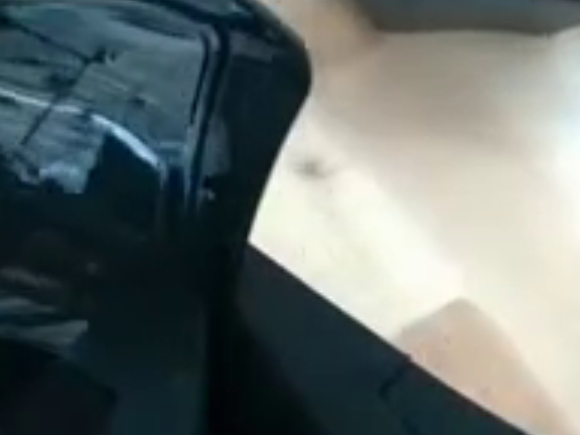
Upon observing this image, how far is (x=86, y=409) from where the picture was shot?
0.221 ft

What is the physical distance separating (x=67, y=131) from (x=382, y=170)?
163 mm

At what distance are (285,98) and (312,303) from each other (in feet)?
0.10

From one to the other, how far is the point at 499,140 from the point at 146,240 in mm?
177

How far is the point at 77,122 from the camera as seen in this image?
0.11 metres

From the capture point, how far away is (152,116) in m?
0.11

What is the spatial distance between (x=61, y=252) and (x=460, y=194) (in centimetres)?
16.4

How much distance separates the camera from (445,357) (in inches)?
9.57

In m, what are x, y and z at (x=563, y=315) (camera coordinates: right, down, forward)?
(0.063, 0.022, 0.250)

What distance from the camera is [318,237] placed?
25.7 centimetres

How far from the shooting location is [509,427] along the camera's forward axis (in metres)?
0.07

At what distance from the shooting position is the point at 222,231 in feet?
0.36

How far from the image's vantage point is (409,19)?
11.19 inches

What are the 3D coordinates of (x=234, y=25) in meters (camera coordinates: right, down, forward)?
(-0.006, -0.021, 0.108)

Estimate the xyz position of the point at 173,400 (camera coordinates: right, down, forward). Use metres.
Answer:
(-0.008, 0.013, 0.070)

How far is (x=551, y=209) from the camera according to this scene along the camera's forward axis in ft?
0.86

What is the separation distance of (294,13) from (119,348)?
228 millimetres
